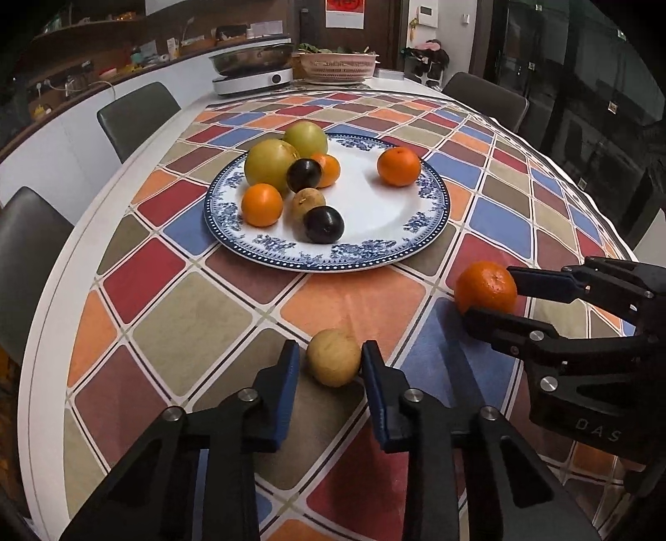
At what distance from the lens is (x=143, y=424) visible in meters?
0.099

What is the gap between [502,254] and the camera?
17.6 cm

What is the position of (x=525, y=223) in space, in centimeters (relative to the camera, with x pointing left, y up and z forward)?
(-20.4, 6.2, 20.5)

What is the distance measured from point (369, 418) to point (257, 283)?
0.104 m

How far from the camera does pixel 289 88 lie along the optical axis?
1.847 ft

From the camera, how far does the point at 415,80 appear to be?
1.531 meters

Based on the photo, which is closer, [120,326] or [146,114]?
[120,326]

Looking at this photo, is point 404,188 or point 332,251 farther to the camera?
point 404,188

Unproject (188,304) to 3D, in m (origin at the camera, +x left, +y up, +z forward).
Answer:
(0.092, -0.014, 0.149)

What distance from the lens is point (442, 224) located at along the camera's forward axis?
174 mm

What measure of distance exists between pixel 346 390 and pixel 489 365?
0.279ft

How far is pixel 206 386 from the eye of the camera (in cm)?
11.8

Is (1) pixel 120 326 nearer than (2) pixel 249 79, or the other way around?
(1) pixel 120 326

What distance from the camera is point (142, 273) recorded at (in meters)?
0.165

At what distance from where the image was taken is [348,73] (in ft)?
1.749

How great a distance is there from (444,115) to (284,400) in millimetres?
590

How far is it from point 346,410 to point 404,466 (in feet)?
0.135

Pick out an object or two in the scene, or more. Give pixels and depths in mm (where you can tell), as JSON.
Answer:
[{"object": "blue-and-white plate", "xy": [375, 233], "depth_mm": 177}, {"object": "steel pan", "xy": [252, 67]}, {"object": "orange", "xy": [485, 287], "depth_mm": 119}, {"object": "tan fruit", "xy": [333, 357], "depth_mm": 107}]
